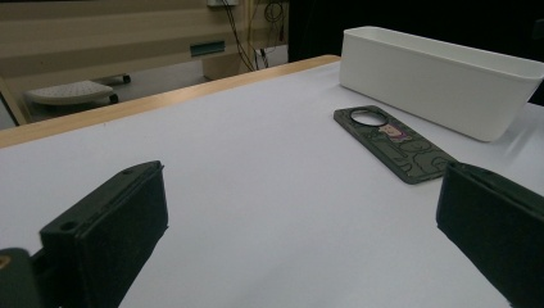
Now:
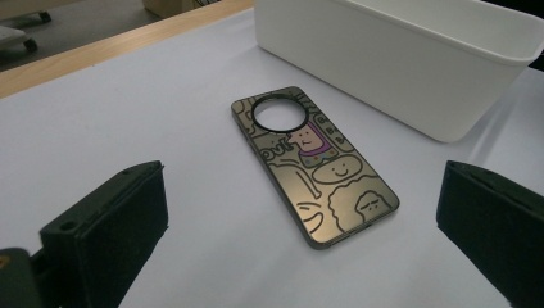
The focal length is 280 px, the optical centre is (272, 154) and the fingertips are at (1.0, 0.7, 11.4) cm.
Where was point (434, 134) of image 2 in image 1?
[476, 135]
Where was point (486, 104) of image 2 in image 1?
[513, 110]
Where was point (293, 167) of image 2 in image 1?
[385, 142]
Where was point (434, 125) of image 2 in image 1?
[477, 128]
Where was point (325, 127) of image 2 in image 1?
[400, 126]
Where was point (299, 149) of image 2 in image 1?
[386, 135]
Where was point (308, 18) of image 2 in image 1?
[385, 62]
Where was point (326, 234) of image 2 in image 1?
[415, 173]
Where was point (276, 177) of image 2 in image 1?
[376, 146]
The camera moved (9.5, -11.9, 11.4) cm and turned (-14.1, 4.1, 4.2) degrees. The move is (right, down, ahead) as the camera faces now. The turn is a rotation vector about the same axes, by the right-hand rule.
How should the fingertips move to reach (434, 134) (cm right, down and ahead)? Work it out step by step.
Same point in image 1: (476, 135)
Lens distortion: small
Corrected for the turn = (476, 135) rotated by (14.1, -4.1, -4.2) degrees = (452, 51)
Parallax in y = 51 - 134 = -83 px
Pixels from centre = 51 - 154 = -103 px
Depth = (focal length * move down - pixels from centre * move ahead) / parallax = (280 * (-11.9) - (-103) * 11.4) / (-83) = (-3332 - (-1174.2)) / (-83) = -2157.8 / (-83) = 26.0 cm
Right of the camera ≈ 15.2 cm
Down from the camera ≈ -1.9 cm
From the fingertips = (right, down, depth) - fingertips = (15.2, -1.9, 26.0) - (1.0, 0.7, 11.4) = (14.2, -2.6, 14.6) cm
Is that point where the fingertips would close? no
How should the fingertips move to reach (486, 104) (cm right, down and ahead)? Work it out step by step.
Same point in image 1: (513, 110)
Lens distortion: small
Corrected for the turn = (513, 110) rotated by (14.1, -4.1, -4.2) degrees = (491, 22)
Parallax in y = 22 - 104 = -82 px
Pixels from centre = 22 - 154 = -132 px
Depth = (focal length * move down - pixels from centre * move ahead) / parallax = (280 * (-11.9) - (-132) * 11.4) / (-82) = (-3332 - (-1504.8)) / (-82) = -1827.2 / (-82) = 22.3 cm
Right of the camera ≈ 17.3 cm
Down from the camera ≈ -4.0 cm
From the fingertips = (right, down, depth) - fingertips = (17.3, -4.0, 22.3) - (1.0, 0.7, 11.4) = (16.3, -4.7, 10.9) cm
Is that point where the fingertips would close? no
